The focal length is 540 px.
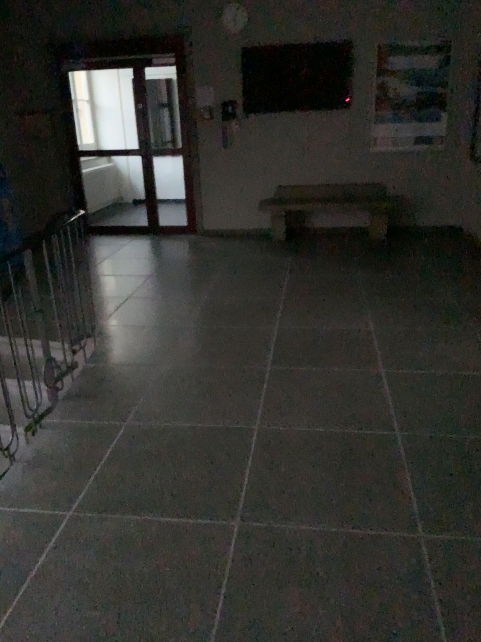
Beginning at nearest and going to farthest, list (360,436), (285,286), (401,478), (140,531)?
(140,531) < (401,478) < (360,436) < (285,286)

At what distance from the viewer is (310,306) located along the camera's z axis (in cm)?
430

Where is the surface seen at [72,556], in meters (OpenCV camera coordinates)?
(-0.61, 0.88, 1.95)

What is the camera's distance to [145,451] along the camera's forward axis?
8.36 ft

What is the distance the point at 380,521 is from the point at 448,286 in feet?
9.87

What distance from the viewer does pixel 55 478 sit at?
2.38 m

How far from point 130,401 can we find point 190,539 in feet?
3.77

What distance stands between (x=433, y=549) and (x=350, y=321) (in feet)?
7.19

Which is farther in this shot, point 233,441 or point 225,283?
point 225,283

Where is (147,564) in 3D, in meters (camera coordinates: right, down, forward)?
(-0.32, 0.89, 1.90)

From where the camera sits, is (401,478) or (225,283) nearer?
(401,478)

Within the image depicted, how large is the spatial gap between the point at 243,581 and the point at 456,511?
2.92 feet

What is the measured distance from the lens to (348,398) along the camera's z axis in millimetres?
2904

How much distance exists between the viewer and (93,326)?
409 cm

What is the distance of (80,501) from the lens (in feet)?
7.31

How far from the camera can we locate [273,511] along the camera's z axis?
2119mm

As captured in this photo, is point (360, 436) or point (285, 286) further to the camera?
point (285, 286)

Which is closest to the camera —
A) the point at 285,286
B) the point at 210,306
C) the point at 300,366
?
the point at 300,366

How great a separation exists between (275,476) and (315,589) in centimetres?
60

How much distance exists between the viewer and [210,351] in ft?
11.8

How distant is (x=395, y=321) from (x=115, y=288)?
2537mm

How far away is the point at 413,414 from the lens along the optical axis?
2736 millimetres

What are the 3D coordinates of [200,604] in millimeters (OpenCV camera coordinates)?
(-126, 935, 1729)
